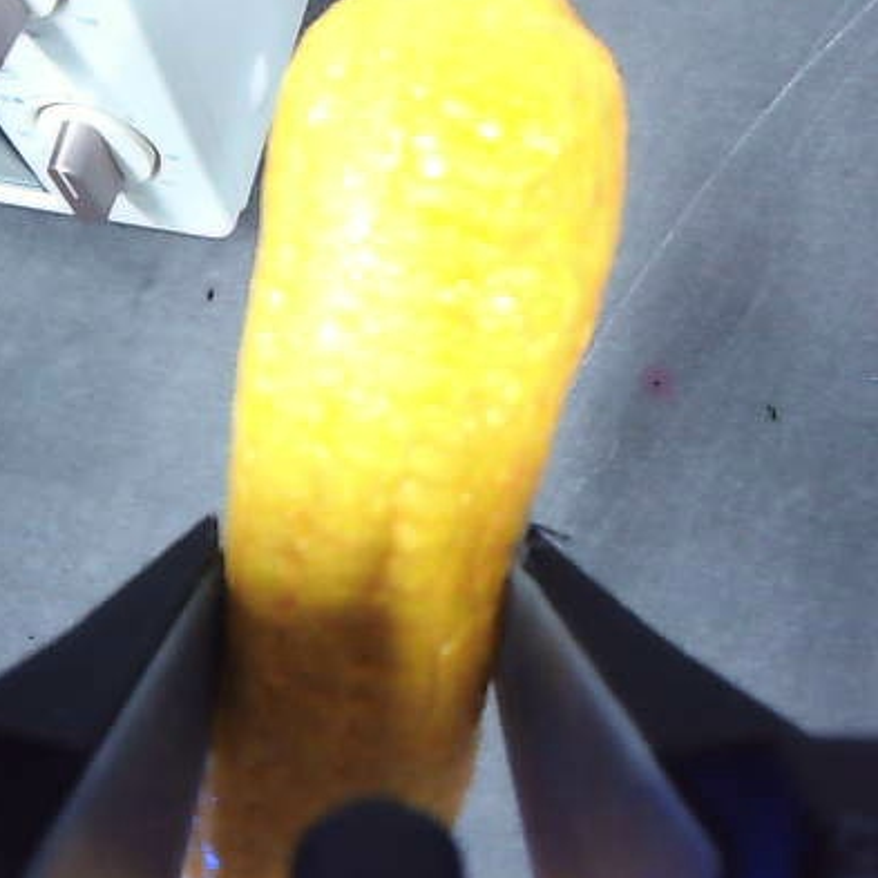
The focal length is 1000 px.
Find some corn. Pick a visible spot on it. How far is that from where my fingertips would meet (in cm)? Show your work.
Where the fingertips would meet: at (361, 541), depth ≈ 13.4 cm
Corn: at (412, 371), depth ≈ 9.6 cm
Forward = object depth − fingertip depth = 9.6 − 13.4 = -3.8 cm
Right of the fingertips ≈ 0.5 cm
Down from the fingertips ≈ -2.4 cm
Distance = √(forward² + right² + down²) = √((-3.8)² + 0.5² + (-2.4)²) = 4.5 cm
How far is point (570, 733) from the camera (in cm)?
9.5
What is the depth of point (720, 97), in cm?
37.9
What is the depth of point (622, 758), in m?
0.083
